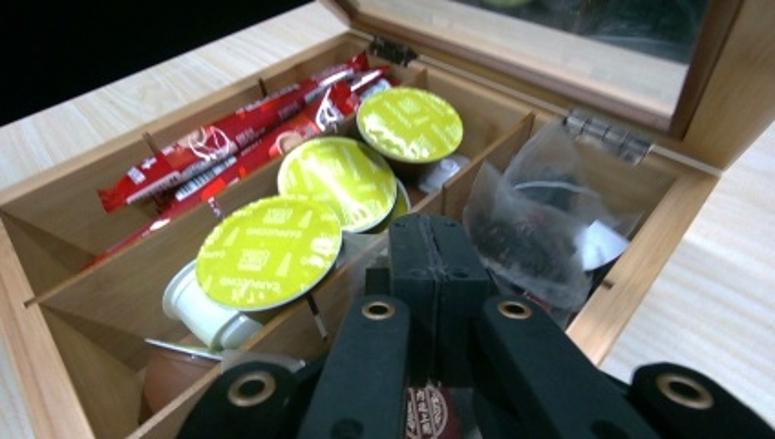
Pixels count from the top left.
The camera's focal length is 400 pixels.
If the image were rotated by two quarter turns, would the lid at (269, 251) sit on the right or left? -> right
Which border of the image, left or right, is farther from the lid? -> right
